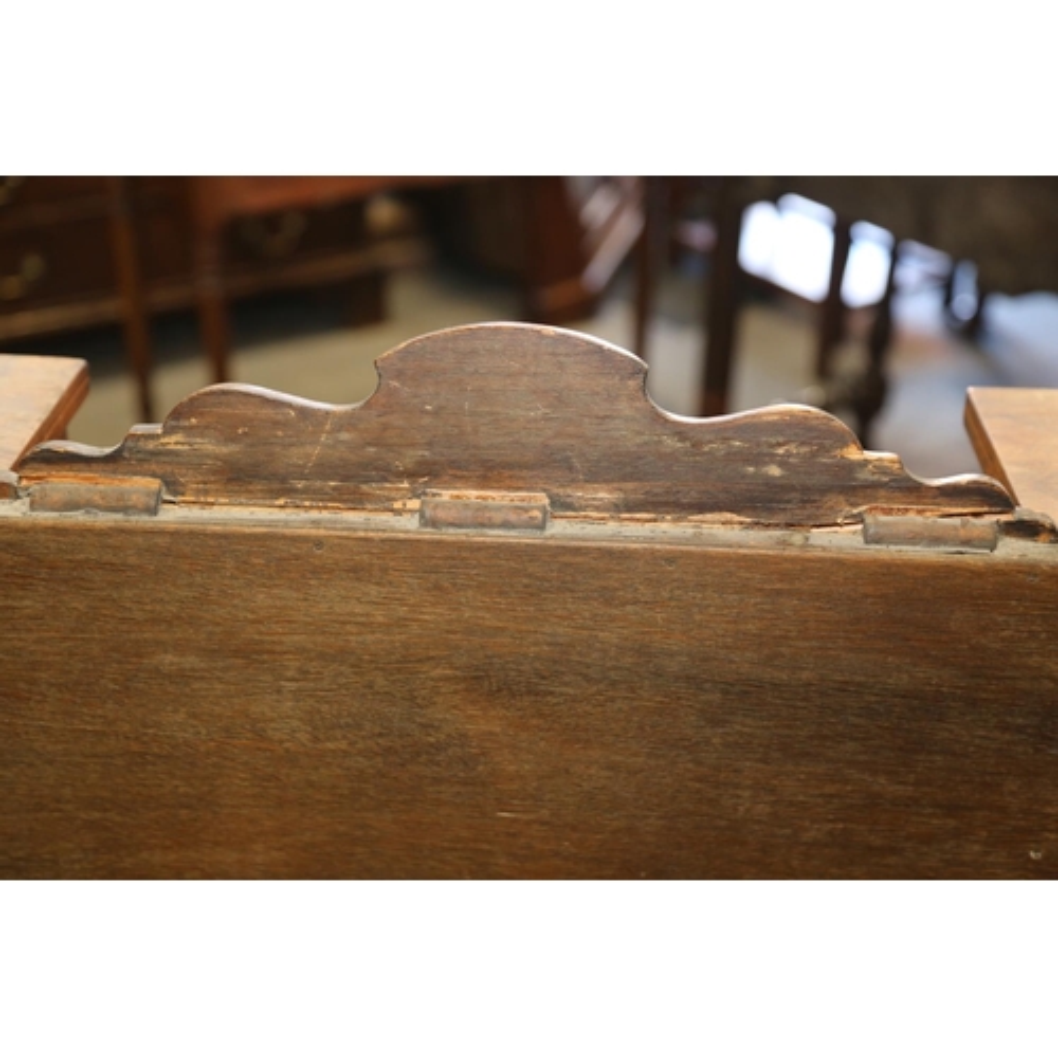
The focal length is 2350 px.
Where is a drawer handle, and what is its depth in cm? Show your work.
Pixel: (276, 235)
Edge pixels: (244, 238), (303, 231)
Apparent size = sqrt((303 - 244)^2 + (238 - 231)^2) = 59 px
Actual size: about 10.2 cm
Distance = focal length * actual size / apparent size = 2350 * 10.2 / 59 = 406.3 cm
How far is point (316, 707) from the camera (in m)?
2.174
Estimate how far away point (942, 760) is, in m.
2.171
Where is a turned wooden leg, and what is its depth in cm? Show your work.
Pixel: (132, 293)
Edge pixels: (117, 176), (149, 422)
Apparent size = sqrt((149 - 117)^2 + (422 - 176)^2) = 248 px
Actual size: about 36.4 cm
Distance = focal length * actual size / apparent size = 2350 * 36.4 / 248 = 344.9 cm
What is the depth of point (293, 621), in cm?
214.3
